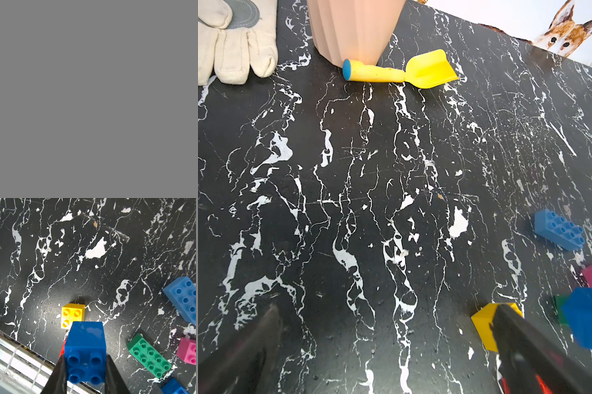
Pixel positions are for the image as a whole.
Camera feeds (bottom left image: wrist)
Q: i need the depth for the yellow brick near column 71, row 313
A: 6.4 inches
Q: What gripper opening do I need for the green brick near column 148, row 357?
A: 1.2 inches
